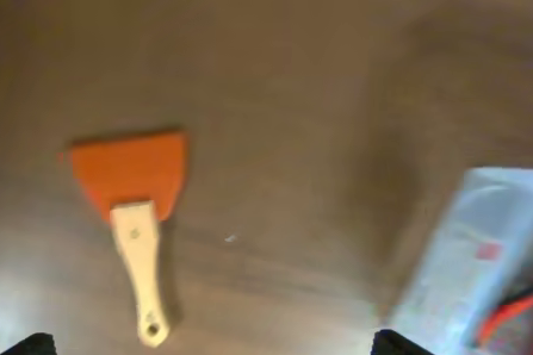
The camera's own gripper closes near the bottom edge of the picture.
Give the distance from the end effector fingertips to the orange scraper at <126, 168>. Give it in mm. Approximately 244 millimetres
